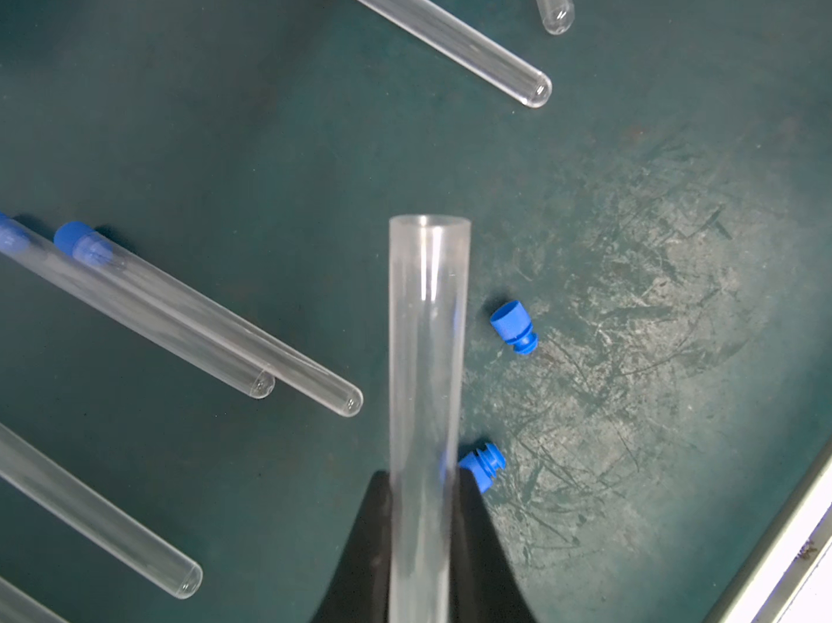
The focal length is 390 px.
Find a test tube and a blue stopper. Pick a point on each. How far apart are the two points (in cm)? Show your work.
Test tube: at (392, 0), depth ~ 17.9 cm
Blue stopper: at (509, 320), depth ~ 16.9 cm
Offset across the image ~ 14.6 cm
Depth offset = 17.9 - 16.9 = 1.0 cm
Total distance = sqrt(offset across the image**2 + depth offset**2) = sqrt(14.6**2 + 1.0**2) = 14.6 cm
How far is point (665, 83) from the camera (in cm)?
17.5
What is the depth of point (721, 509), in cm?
17.9
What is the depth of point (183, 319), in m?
0.186
